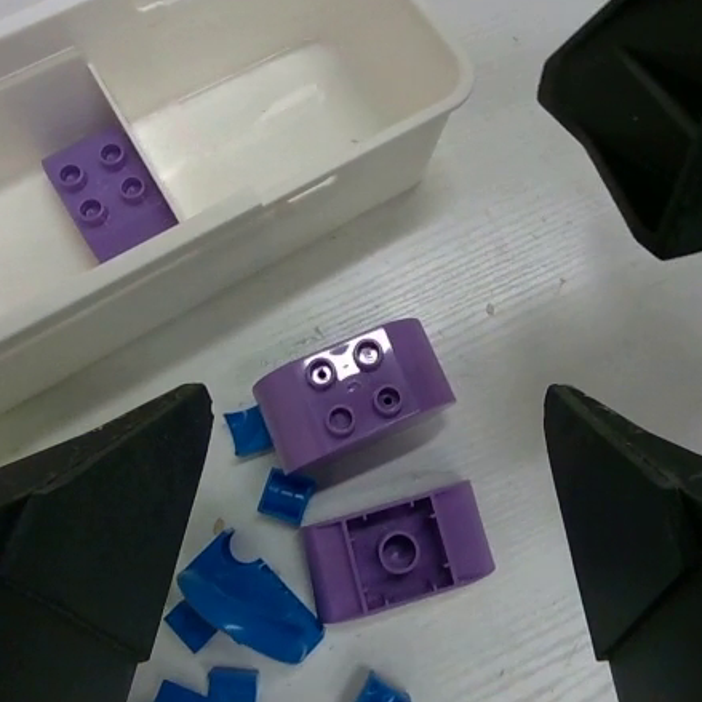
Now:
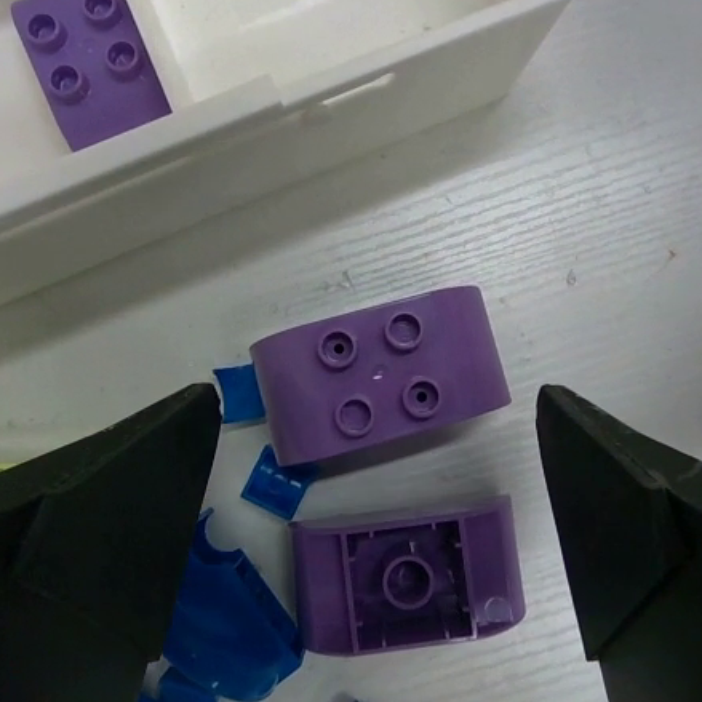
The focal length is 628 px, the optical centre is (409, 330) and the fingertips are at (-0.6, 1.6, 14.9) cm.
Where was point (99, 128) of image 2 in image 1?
[122, 241]
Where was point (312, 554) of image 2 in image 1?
[321, 542]
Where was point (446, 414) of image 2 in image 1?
[408, 410]
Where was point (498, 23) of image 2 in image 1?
[404, 133]
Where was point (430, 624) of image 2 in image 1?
[421, 582]
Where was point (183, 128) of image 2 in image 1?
[190, 231]
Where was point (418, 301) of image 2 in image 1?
[375, 331]
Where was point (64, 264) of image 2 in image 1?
[95, 350]
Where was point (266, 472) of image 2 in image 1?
[274, 491]
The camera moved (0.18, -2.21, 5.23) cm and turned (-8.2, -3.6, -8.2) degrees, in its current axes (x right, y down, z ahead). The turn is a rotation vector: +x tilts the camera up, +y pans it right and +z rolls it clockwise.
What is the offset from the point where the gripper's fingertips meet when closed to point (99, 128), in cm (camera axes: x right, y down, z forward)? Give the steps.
In image 1: (122, 241)
Lens distortion: small
Corrected for the turn = (122, 241) rotated by (8.2, 3.6, 8.2) degrees = (181, 112)
Parallax in x = 181 - 99 = 82 px
Pixels from centre = 181 - 409 = -228 px
Depth = (focal length · move right - pixels from centre · move ahead) / parallax = (628 · 0.18 - (-228) · 5.23) / 82 = (113.04 - (-1192.44)) / 82 = 1305.48 / 82 = 15.9 cm
Right of the camera = (x - centre x) · depth / focal length = (99 - 409) · 15.9 / 628 = -7.8 cm
Down from the camera = (y - centre y) · depth / focal length = (128 - 330) · 15.9 / 628 = -5.1 cm
From the fingertips = (right, down, depth) - fingertips = (-7.8, -5.1, 15.9) - (-0.6, 1.6, 14.9) = (-7.2, -6.7, 1.0) cm
Would the fingertips close on that exact spot? no
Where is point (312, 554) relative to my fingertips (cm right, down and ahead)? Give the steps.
In image 1: (321, 542)
Lens distortion: small
Corrected for the turn = (321, 542) rotated by (8.2, 3.6, 8.2) degrees = (341, 434)
Parallax in y = 434 - 554 = -120 px
Pixels from centre = 434 - 330 = 104 px
Depth = (focal length · move down - pixels from centre · move ahead) / parallax = (628 · (-2.21) - 104 · 5.23) / (-120) = (-1387.88 - 543.92) / (-120) = -1931.8 / (-120) = 16.1 cm
Right of the camera = (x - centre x) · depth / focal length = (312 - 409) · 16.1 / 628 = -2.5 cm
Down from the camera = (y - centre y) · depth / focal length = (554 - 330) · 16.1 / 628 = 5.7 cm
From the fingertips = (right, down, depth) - fingertips = (-2.5, 5.7, 16.1) - (-0.6, 1.6, 14.9) = (-1.9, 4.1, 1.2) cm
Would the fingertips close on that exact spot? no
